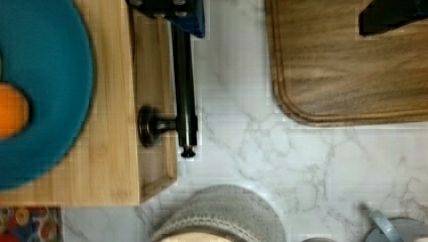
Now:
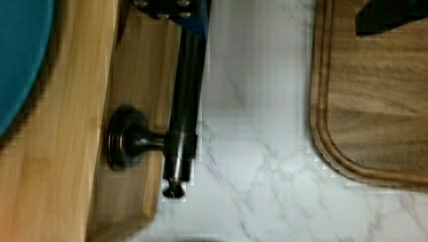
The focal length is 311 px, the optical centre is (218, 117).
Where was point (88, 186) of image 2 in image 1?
[135, 157]
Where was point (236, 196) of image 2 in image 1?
[232, 153]
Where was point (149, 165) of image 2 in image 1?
[167, 143]
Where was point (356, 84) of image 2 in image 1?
[302, 59]
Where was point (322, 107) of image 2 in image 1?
[281, 80]
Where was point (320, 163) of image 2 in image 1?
[286, 119]
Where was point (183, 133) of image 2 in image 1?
[186, 114]
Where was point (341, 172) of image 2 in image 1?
[301, 122]
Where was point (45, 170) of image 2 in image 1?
[106, 153]
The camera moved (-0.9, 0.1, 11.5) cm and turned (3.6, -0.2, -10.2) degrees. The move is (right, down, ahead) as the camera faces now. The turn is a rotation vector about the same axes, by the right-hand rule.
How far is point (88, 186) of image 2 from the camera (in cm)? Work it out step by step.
Same point in image 1: (135, 157)
Lens distortion: small
Corrected for the turn = (135, 157) rotated by (-3.6, 0.2, 10.2) degrees = (128, 161)
Shift in x = 128 - 88 = 40 px
Pixels from centre = 128 - 218 = -90 px
Depth = (focal length * move right - pixels from centre * move ahead) / shift = (311 * (-0.9) - (-90) * 11.5) / 40 = (-279.9 - (-1035)) / 40 = 755.1 / 40 = 18.9 cm
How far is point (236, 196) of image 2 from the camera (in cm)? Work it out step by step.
Same point in image 1: (232, 153)
Lens distortion: small
Corrected for the turn = (232, 153) rotated by (-3.6, 0.2, 10.2) degrees = (225, 175)
Shift in y = 175 - 196 = -21 px
Pixels from centre = 175 - 117 = 58 px
Depth = (focal length * move down - pixels from centre * move ahead) / shift = (311 * 0.1 - 58 * 11.5) / (-21) = (31.1 - 667) / (-21) = -635.9 / (-21) = 30.3 cm
